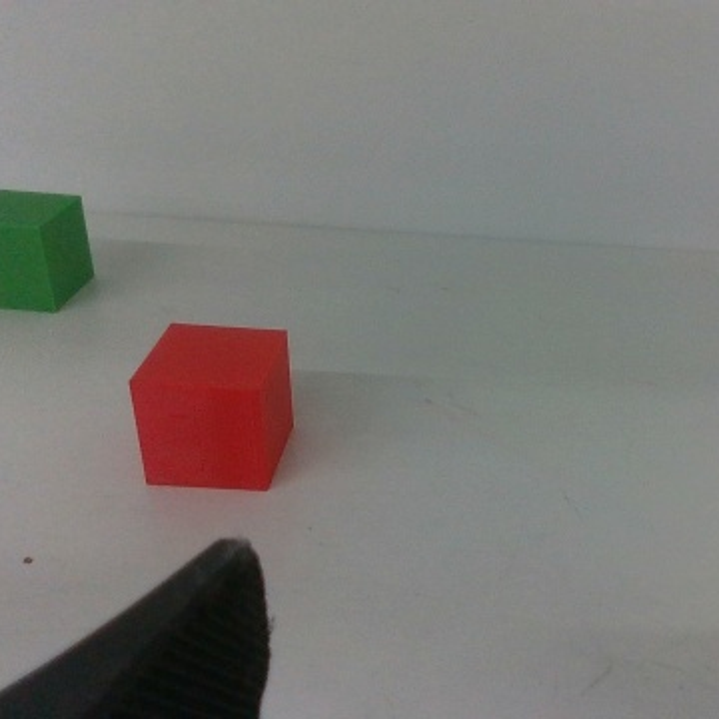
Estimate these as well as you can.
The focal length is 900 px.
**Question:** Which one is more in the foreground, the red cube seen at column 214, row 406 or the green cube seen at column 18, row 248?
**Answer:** the red cube

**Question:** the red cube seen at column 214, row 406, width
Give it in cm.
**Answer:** approx. 7.0 centimetres

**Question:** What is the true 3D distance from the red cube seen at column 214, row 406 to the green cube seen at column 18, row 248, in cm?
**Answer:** approx. 21.0 centimetres

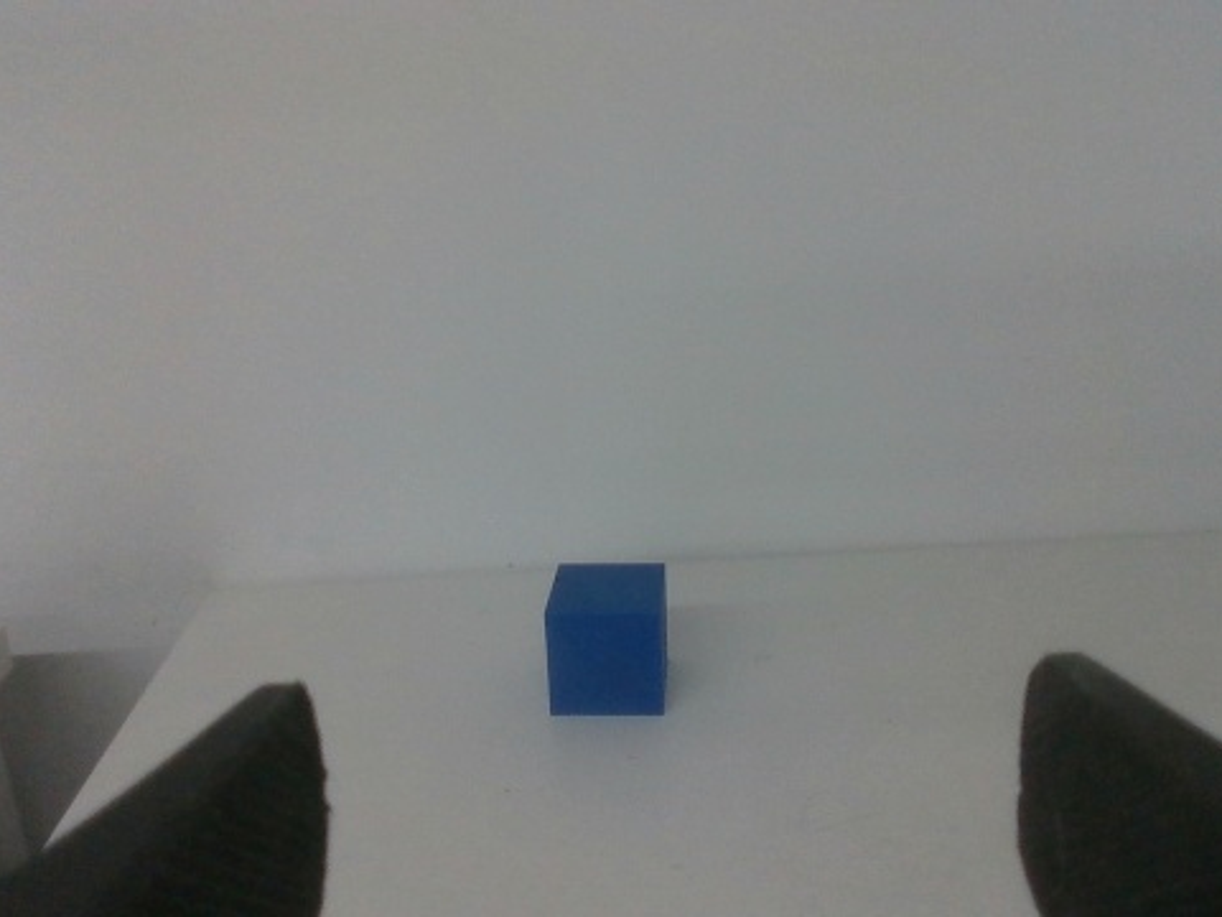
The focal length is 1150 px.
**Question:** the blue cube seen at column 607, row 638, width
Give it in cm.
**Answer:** approx. 5.2 centimetres

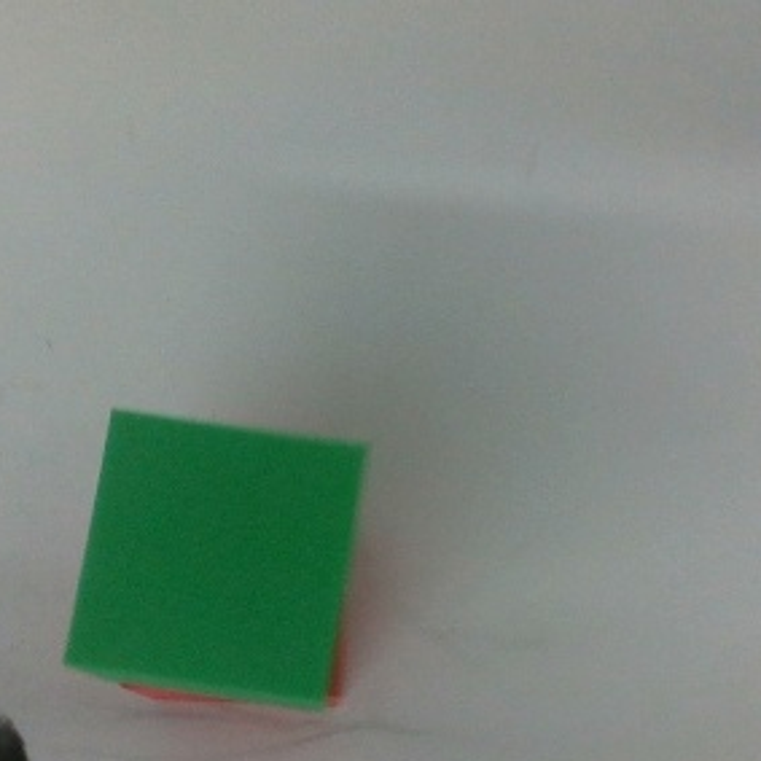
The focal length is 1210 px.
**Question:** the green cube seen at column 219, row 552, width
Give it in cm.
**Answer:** approx. 5.3 centimetres

